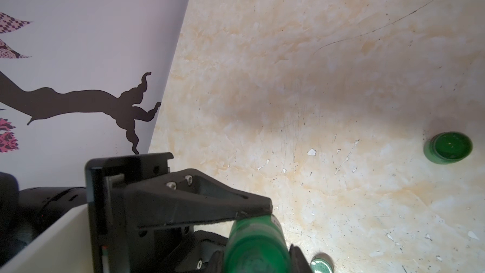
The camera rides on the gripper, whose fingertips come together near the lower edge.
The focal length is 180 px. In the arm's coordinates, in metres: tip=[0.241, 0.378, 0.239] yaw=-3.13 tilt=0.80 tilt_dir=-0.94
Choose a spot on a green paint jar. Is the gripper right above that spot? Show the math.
Green paint jar: pixel (257, 260)
Going straight down, the gripper lands at: (327, 211)
Error right in the image ~ 0.009 m, ignoring height (the point only appears left of the landing spot because of the viewpoint)
Error up in the image ~ 0.005 m, ignoring height (the point only appears below the landing spot because of the viewpoint)
Image right, in the arm's axes = (cos(yaw), sin(yaw)) = (cos(-3.13), sin(-3.13)) = (-1.000, -0.012)
Image up, in the arm's axes = (-sin(yaw), cos(yaw)) = (0.012, -1.000)
Move = error right * image right + error up * image up = 0.009 * (-1.000, -0.012) + 0.005 * (0.012, -1.000) = (-0.009, -0.005) m
Target = tip + move = (0.241, 0.378) + (-0.009, -0.005) = (0.232, 0.373) m
Distance to move = sqrt((-0.009)**2 + (-0.005)**2) = 0.010 m
Lined up (within 0.02 m)? 0.010 < 0.02, so yes
